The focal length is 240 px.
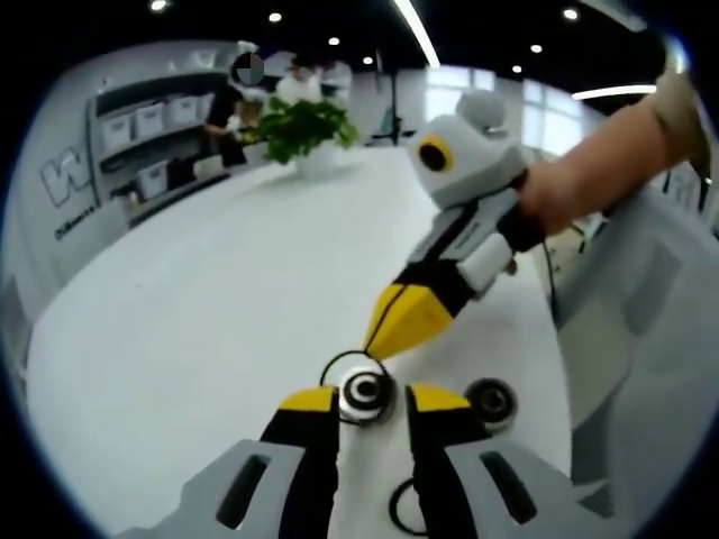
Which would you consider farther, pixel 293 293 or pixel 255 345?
pixel 293 293

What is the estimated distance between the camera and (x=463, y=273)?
0.393ft

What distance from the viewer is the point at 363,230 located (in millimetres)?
377

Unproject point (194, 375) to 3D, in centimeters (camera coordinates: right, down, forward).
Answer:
(-15.7, 9.0, 16.1)

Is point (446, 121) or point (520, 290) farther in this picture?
point (520, 290)

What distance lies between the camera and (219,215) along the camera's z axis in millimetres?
513

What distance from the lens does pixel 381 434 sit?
13.4 centimetres

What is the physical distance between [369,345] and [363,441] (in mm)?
68

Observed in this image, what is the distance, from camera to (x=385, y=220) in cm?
41.1

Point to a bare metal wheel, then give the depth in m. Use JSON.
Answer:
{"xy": [491, 400], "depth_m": 0.128}

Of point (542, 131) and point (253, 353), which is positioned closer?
point (253, 353)

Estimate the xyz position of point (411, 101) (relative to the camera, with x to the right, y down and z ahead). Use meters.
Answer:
(0.868, -3.513, 3.839)

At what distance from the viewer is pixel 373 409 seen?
13.1 cm

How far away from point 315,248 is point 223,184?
87.3 centimetres

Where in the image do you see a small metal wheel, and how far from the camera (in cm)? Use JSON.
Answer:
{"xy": [365, 391], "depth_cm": 14.1}

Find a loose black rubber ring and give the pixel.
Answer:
(403, 509)

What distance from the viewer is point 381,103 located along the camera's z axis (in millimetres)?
3901

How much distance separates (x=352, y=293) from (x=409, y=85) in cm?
522.6

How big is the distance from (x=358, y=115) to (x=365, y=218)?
4.946 meters

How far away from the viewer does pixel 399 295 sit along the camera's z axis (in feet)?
0.464
